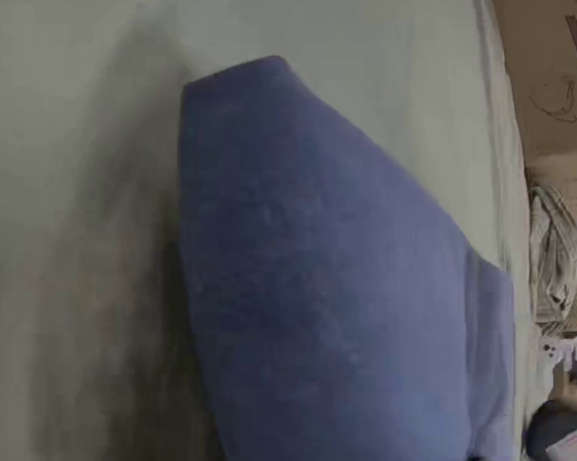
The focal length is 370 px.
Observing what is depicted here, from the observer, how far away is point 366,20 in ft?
0.484

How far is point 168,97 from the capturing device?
74 millimetres

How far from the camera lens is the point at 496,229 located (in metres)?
0.306

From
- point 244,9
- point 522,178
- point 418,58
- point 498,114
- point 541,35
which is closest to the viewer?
point 244,9

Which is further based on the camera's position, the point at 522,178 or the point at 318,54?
the point at 522,178

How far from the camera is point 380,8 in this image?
162mm

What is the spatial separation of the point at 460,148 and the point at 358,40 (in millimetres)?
137

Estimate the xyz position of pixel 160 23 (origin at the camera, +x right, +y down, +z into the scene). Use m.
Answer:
(-0.030, -0.046, 0.072)

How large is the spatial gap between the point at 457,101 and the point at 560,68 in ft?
2.347

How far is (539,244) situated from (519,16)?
2.138 ft

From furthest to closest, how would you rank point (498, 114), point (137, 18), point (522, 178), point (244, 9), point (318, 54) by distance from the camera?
1. point (522, 178)
2. point (498, 114)
3. point (318, 54)
4. point (244, 9)
5. point (137, 18)

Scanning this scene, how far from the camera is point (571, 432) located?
99 mm

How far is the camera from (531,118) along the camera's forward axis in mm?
692

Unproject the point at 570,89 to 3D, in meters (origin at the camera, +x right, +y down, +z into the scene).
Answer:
(0.615, -0.367, 0.640)

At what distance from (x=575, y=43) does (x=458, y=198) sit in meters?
0.850

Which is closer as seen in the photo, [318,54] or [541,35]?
[318,54]

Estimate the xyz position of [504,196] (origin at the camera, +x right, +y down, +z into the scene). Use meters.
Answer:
(0.238, -0.046, 0.361)

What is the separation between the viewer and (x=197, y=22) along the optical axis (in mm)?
79

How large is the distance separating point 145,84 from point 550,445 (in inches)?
7.12

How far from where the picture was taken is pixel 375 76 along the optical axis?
0.483 feet

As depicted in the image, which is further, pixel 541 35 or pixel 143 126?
pixel 541 35

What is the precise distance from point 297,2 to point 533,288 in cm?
63.4

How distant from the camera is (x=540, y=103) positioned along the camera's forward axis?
2.249ft
